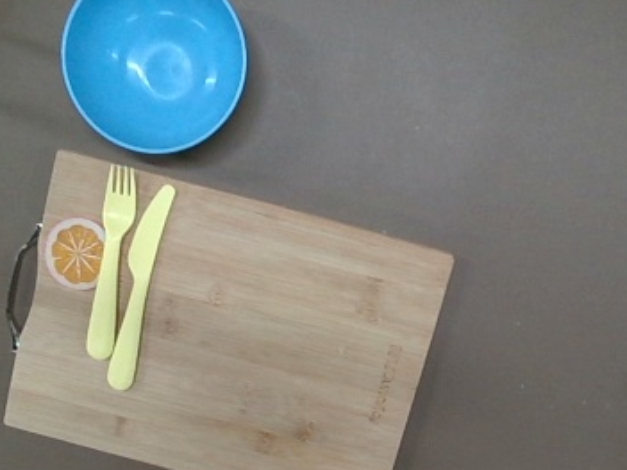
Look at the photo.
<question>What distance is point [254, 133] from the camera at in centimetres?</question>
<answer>approx. 56.7cm</answer>
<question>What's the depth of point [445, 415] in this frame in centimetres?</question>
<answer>approx. 57.5cm</answer>
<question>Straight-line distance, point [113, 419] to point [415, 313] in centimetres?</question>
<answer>approx. 26.7cm</answer>
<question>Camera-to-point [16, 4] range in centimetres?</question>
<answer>approx. 56.7cm</answer>
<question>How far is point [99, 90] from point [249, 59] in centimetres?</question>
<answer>approx. 11.8cm</answer>
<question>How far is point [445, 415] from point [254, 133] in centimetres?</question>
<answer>approx. 28.3cm</answer>
